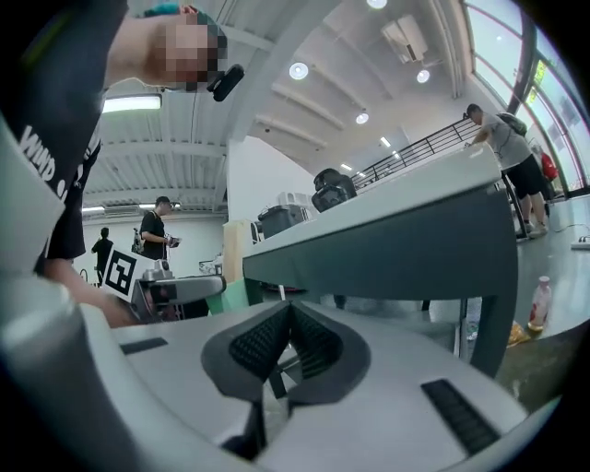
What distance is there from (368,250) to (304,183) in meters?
3.817

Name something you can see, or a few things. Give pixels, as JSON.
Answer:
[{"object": "small bottle", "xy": [542, 304]}]

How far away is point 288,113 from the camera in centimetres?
444.7

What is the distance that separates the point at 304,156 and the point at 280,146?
1.476 m

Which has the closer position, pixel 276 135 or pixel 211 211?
pixel 211 211

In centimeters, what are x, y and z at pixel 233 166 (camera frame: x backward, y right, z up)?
(-178.0, -85.4, 98.2)

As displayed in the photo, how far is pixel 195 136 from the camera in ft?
5.783

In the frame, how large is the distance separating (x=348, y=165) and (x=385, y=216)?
789.4cm

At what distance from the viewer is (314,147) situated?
635.9 centimetres

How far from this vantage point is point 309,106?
4.159 m

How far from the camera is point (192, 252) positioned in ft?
12.103

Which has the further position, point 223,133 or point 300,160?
point 300,160

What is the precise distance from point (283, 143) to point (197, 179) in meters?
4.491

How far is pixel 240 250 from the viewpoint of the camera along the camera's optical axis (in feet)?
0.762

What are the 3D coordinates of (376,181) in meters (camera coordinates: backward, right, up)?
(-5.188, 3.521, 2.297)

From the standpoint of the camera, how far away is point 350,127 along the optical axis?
507.7cm

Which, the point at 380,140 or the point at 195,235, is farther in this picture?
the point at 380,140

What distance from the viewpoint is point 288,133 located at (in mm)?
5280
